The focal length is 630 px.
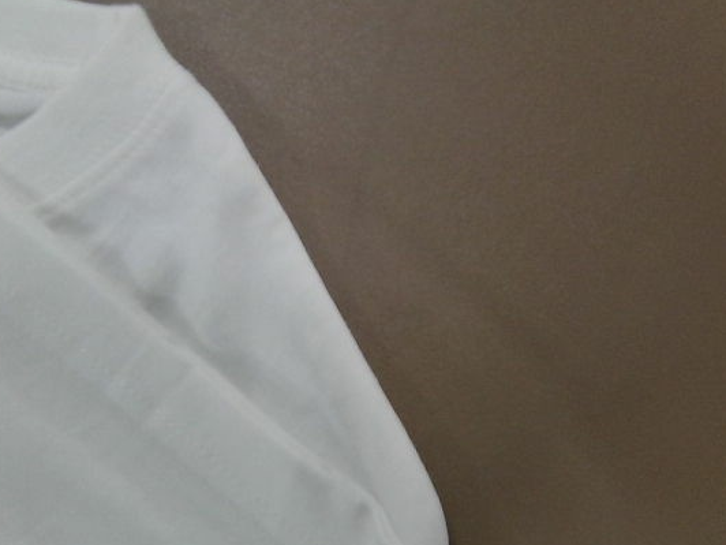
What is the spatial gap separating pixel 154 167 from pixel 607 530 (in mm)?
148

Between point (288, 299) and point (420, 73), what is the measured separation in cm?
7.0

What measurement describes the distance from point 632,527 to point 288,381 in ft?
0.304

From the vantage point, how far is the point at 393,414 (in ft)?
0.514

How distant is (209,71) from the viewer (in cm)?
16.9

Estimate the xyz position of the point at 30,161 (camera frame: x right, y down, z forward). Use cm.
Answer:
(-8.8, -2.9, 16.7)

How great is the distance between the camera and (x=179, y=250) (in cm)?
16.5

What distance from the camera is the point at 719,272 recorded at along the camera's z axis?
0.164 metres

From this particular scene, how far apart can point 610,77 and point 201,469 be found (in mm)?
148

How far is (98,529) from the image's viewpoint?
0.528 feet

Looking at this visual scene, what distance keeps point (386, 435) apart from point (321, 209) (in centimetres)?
6.0

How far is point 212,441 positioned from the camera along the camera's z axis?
0.159 meters

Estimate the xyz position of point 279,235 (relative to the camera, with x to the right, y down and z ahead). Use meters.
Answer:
(-0.022, -0.010, 0.164)

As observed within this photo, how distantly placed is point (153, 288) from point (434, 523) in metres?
0.093

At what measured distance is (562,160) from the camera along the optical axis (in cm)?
16.7

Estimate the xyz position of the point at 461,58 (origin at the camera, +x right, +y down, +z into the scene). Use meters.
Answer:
(0.026, -0.057, 0.171)

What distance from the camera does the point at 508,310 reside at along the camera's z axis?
162mm

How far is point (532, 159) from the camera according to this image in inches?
6.59
